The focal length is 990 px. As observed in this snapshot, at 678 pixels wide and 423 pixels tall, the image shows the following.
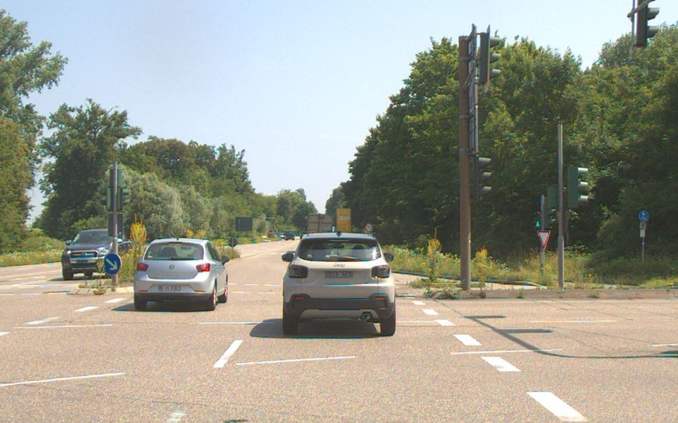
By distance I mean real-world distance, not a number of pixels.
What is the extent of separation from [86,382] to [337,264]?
511cm

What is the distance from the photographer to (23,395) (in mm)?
9438

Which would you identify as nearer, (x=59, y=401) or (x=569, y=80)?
(x=59, y=401)

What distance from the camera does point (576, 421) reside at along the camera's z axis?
8.01 m

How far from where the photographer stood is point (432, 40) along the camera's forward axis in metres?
74.0

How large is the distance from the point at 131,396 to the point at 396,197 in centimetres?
5533

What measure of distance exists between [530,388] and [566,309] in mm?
11645

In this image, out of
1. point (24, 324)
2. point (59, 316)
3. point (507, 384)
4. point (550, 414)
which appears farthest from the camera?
point (59, 316)

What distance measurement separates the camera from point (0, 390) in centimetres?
963

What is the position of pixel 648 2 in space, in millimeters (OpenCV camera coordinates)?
(5911, -3814, 18934)

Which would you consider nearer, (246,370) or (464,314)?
(246,370)

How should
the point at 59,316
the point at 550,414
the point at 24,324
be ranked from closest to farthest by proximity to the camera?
the point at 550,414 → the point at 24,324 → the point at 59,316

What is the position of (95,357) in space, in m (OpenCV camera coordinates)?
(-3.04, 1.73, 12.34)

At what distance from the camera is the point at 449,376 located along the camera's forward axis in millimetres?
10620

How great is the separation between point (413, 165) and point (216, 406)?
59.5m

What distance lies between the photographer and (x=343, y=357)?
12.3 meters

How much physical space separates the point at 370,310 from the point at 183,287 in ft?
19.9

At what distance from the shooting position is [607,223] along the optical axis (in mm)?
46035

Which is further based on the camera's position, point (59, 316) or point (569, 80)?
point (569, 80)

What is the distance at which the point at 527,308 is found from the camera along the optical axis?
21.6 meters

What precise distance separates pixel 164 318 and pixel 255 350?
559 cm

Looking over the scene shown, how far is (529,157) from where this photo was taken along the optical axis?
4901 cm

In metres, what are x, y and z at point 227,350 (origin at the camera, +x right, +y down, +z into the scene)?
(-1.47, 1.76, 13.11)
